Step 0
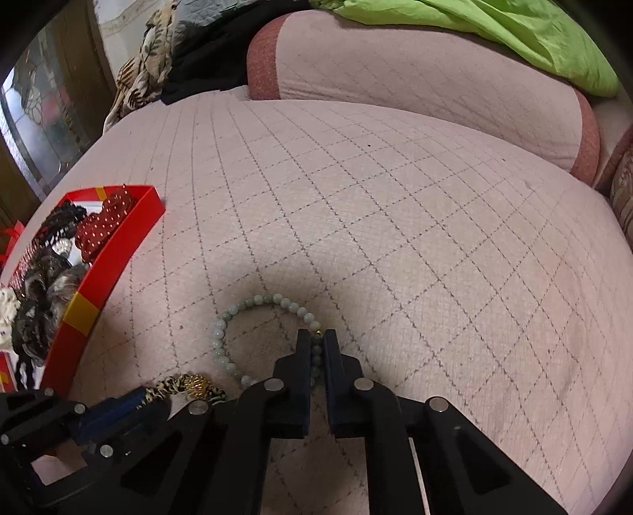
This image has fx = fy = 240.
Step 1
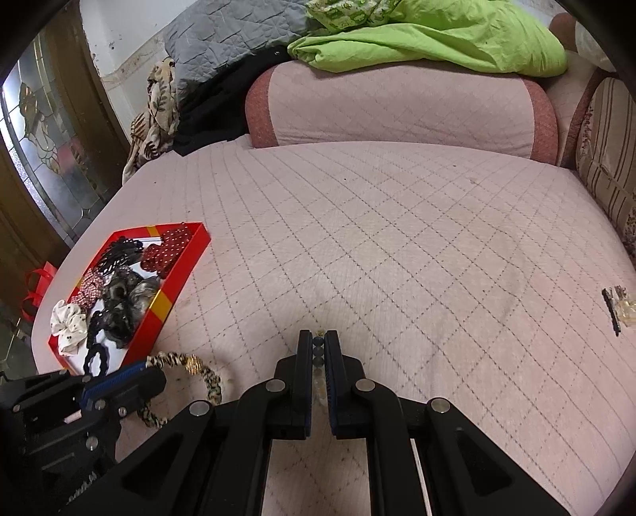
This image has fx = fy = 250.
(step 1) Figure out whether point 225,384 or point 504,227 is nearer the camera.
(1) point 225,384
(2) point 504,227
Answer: 1
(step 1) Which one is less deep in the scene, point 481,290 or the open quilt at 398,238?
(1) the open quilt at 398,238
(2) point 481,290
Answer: 2
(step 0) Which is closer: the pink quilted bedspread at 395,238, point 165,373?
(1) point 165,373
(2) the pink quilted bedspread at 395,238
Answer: 1
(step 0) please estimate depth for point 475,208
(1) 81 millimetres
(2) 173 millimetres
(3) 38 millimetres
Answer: 2
